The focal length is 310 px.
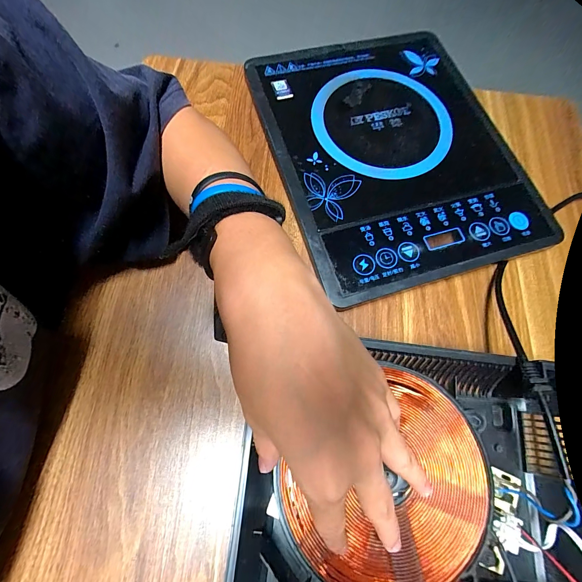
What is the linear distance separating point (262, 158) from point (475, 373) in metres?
0.325

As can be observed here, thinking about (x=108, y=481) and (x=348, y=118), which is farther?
(x=348, y=118)

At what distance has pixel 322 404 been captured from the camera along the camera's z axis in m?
0.145

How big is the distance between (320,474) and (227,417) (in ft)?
0.498

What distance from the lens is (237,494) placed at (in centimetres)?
26.0

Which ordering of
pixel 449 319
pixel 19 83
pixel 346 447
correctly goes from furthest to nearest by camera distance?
pixel 449 319, pixel 19 83, pixel 346 447

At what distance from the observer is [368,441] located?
15.4cm

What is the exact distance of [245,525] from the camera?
0.242 m

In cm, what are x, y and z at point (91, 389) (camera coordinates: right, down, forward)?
(-18.1, 8.9, 27.6)

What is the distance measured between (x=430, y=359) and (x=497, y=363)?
0.175ft

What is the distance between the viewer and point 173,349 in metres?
0.291

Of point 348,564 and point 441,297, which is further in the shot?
point 441,297

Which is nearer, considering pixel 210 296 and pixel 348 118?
pixel 210 296

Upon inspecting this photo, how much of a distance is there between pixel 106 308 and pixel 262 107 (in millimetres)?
295

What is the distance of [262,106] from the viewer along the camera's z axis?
1.238 feet

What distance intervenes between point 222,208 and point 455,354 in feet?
0.711

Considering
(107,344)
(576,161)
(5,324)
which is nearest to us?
(5,324)

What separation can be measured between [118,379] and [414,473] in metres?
0.255

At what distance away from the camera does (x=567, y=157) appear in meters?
0.398

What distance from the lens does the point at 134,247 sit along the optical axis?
27.9 centimetres

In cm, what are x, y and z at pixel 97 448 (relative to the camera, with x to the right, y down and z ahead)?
(-16.5, 13.5, 26.1)

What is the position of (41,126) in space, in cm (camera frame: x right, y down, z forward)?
(-14.8, -9.8, 18.2)

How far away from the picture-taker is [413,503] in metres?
0.220
